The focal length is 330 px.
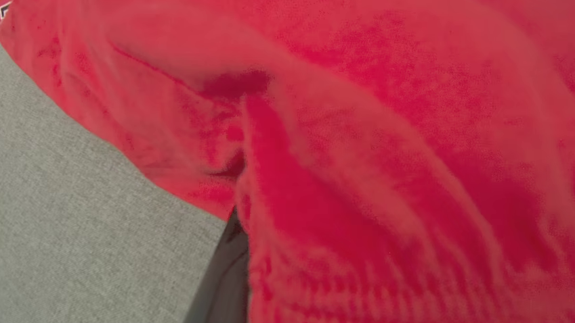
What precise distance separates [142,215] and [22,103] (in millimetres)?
133

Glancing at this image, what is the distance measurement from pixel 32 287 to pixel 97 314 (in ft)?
0.157

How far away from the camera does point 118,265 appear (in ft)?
0.417

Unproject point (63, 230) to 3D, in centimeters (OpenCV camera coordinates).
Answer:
(-10.3, 3.2, 14.5)

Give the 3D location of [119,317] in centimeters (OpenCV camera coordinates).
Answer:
(-6.3, 5.9, 12.1)

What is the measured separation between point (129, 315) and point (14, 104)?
6.41 inches

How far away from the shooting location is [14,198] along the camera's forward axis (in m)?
0.167

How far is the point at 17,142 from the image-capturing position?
17.9cm

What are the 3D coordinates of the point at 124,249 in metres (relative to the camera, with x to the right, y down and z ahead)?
(-0.065, 0.035, 0.128)

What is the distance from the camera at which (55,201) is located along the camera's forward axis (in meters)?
0.152

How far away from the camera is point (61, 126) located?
16.6 centimetres

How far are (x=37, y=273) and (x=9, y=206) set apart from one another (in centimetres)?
4.9

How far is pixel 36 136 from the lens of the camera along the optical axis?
17.3cm

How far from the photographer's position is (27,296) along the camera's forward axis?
0.145 metres

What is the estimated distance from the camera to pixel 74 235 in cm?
14.1

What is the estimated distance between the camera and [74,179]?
0.150 metres

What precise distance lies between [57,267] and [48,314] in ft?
0.066

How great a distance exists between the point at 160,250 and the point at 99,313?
3.7 centimetres
